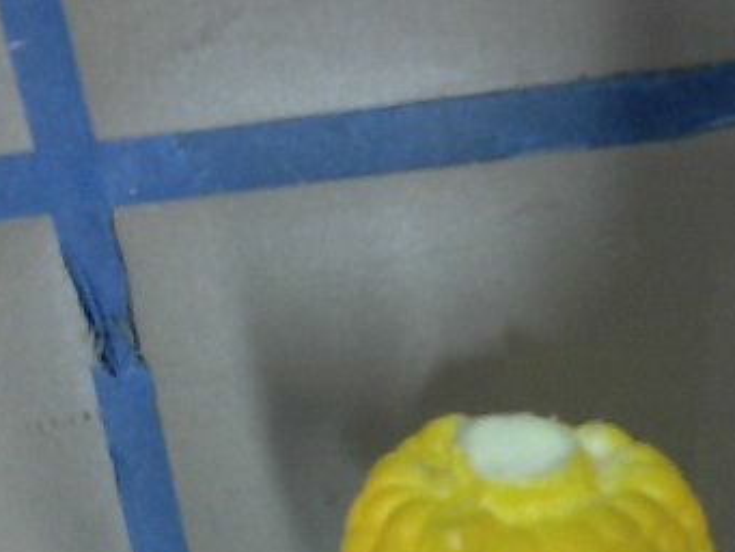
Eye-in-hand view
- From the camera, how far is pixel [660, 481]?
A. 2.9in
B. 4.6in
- B
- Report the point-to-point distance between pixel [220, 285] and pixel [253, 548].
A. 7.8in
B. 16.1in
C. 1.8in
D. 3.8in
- C
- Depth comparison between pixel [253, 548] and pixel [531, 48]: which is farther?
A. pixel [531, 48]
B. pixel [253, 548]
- B
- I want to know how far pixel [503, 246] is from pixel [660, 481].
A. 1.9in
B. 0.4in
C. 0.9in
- A
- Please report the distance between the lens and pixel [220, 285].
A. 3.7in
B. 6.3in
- B
